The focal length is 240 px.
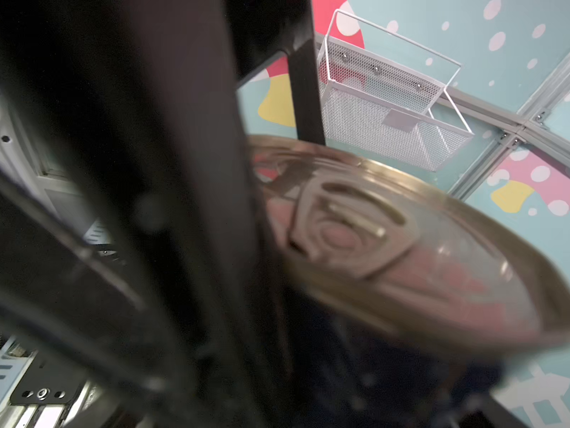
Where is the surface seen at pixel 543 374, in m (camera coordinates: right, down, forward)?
(0.479, 0.277, 0.432)

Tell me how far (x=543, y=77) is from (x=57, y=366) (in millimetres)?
977

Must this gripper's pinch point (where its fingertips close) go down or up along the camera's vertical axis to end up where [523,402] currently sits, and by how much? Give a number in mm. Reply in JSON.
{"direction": "down", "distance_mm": 293}

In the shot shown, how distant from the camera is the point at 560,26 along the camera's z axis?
400 millimetres

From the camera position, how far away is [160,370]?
1.97 inches

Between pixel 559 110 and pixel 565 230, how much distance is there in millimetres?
231

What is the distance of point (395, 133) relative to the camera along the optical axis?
1.190ft

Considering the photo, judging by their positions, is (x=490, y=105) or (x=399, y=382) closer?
(x=399, y=382)

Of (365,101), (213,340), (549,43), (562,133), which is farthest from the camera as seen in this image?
(562,133)

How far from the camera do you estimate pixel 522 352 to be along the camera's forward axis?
0.146ft

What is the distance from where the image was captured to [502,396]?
0.489 meters

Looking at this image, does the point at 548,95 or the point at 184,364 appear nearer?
the point at 184,364

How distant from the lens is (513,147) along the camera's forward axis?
52.4 cm

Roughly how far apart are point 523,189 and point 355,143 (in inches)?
17.08

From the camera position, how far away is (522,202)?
1.649 ft

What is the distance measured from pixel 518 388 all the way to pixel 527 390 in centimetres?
1.6

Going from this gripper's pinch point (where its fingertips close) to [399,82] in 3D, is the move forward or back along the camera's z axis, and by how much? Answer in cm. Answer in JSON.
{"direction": "forward", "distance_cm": 34.4}

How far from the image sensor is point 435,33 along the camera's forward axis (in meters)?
0.408

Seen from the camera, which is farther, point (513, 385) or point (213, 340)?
point (513, 385)

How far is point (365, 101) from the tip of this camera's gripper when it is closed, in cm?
32.3

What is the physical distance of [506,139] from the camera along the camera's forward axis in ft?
1.712

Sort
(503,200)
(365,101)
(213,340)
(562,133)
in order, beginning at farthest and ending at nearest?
(503,200) > (562,133) > (365,101) > (213,340)

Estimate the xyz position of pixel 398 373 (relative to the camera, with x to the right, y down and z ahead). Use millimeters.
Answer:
(20, 26, 42)

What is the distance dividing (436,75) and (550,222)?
0.355 metres

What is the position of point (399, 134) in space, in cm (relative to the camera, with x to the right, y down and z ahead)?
(18.0, -11.8, 36.4)

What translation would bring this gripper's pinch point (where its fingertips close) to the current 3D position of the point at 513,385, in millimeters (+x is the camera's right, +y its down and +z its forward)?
(458, 274, 377)

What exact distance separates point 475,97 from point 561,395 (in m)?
0.537
